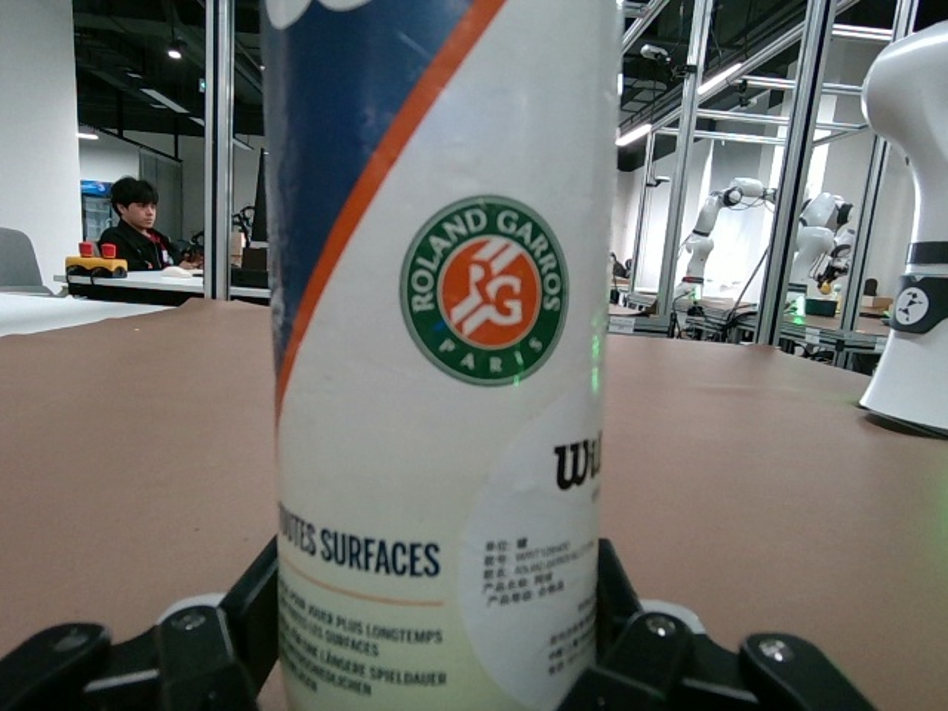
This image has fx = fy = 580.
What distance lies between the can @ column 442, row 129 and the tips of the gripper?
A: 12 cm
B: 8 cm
A: 12 cm

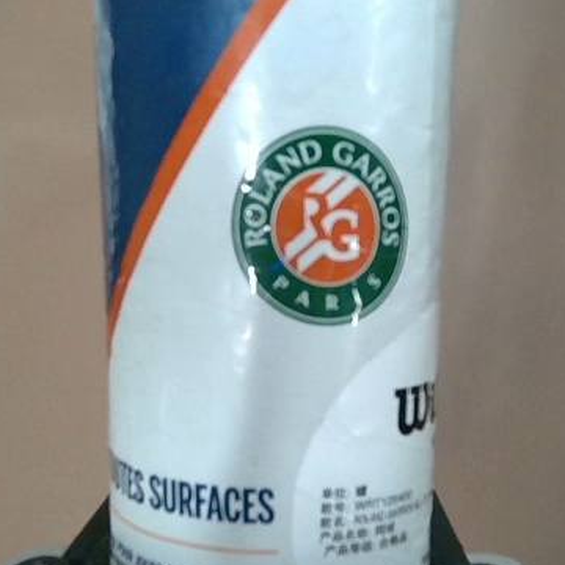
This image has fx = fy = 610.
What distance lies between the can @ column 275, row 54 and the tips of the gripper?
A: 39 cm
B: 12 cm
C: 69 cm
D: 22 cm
B: 12 cm

